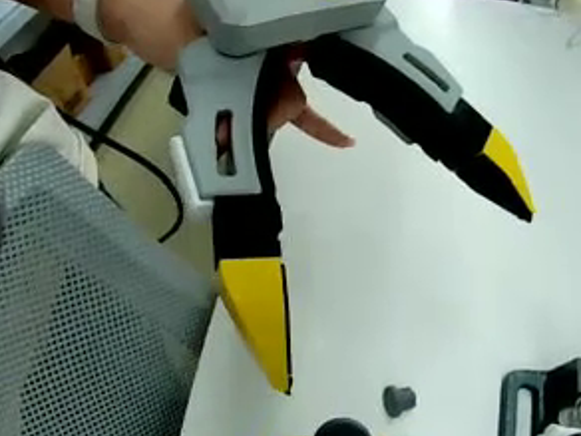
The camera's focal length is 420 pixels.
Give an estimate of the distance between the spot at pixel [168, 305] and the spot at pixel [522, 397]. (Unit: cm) 22.3 cm
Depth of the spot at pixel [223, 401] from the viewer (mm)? 229 mm
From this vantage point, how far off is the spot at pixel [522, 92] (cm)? 35.6 cm
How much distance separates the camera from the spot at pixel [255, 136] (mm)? 160 mm
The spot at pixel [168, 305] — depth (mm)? 258 mm
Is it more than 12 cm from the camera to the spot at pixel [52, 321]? yes
